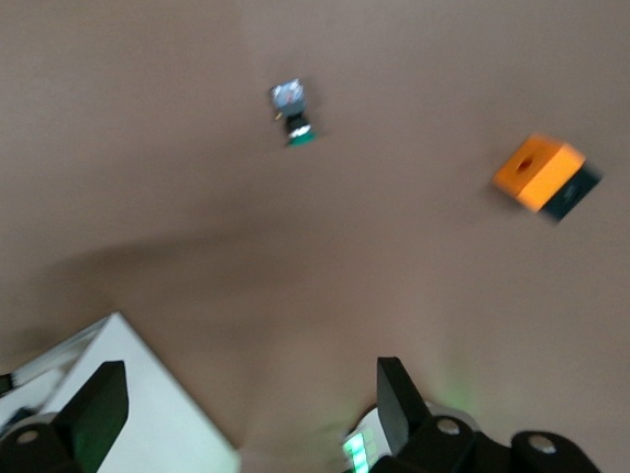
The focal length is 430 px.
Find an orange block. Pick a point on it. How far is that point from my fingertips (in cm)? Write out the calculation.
Where the fingertips would meet: pixel (252, 365), depth ~ 16.4 cm
Orange block: pixel (535, 174), depth ~ 49.7 cm
Ahead = object depth - fingertip depth = 49.7 - 16.4 = 33.3 cm
Right of the fingertips ~ 31.1 cm
Down from the fingertips ~ -10.3 cm
Total distance = sqrt(ahead**2 + right**2 + down**2) = sqrt(33.3**2 + 31.1**2 + (-10.3)**2) = 46.7 cm
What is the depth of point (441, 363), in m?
0.684
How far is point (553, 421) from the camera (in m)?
0.710
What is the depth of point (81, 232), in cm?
64.0
